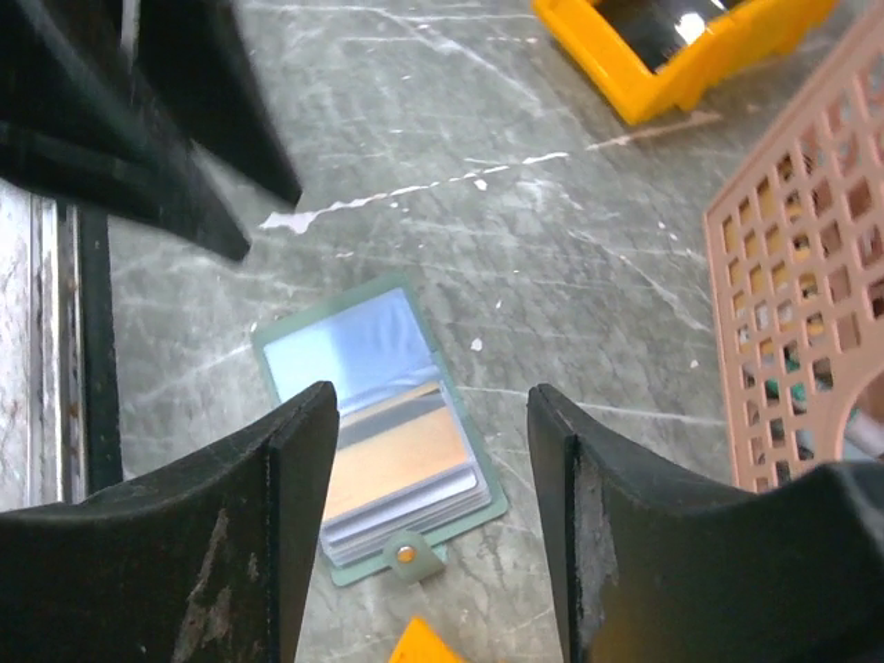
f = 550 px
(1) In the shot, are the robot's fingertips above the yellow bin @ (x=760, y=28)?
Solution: No.
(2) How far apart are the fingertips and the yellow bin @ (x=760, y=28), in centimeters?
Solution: It measures 33.0 centimeters.
